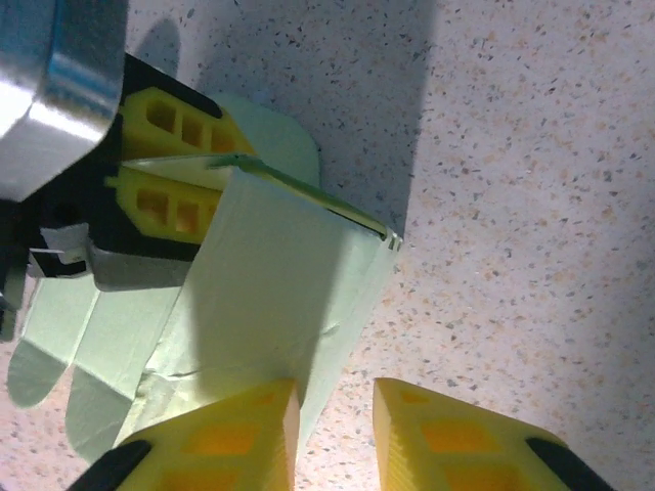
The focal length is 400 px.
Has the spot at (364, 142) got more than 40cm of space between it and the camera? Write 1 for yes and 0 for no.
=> 0
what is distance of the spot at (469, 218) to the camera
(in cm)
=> Close to 18.3cm.
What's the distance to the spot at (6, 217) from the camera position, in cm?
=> 9.0cm, roughly.
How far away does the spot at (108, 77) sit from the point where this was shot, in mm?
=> The camera is 57mm from the spot at (108, 77).
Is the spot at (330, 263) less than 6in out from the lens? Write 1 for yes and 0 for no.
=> 1
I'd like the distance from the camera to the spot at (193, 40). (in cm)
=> It's roughly 21.6cm from the lens.
